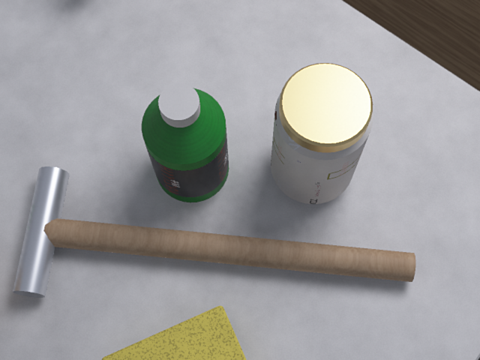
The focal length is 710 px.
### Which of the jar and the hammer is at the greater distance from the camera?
The hammer.

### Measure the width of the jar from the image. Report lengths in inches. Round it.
3 inches.

